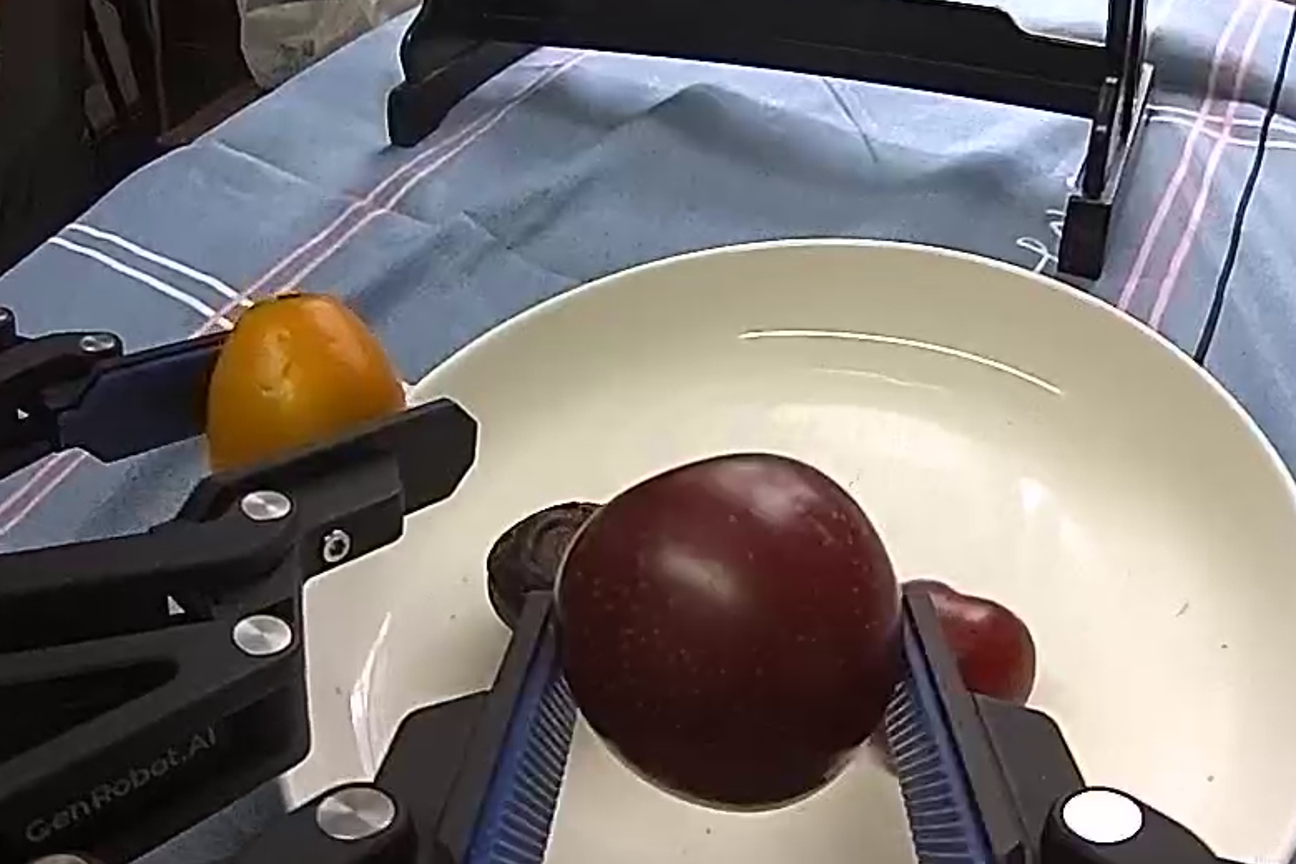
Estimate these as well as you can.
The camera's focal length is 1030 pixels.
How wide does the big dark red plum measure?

Around 3.7 cm across.

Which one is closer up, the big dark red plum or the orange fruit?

The big dark red plum is the nearer one.

